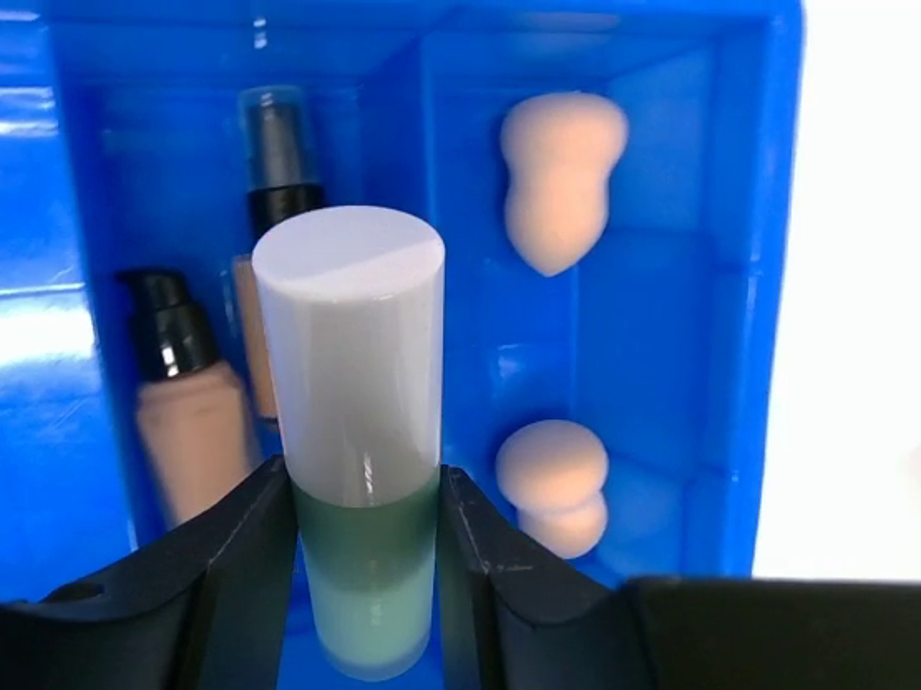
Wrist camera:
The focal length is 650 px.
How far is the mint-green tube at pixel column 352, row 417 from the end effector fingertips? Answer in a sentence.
The gap between the jaw tips and the mint-green tube at pixel column 352, row 417 is about 4.7 centimeters.
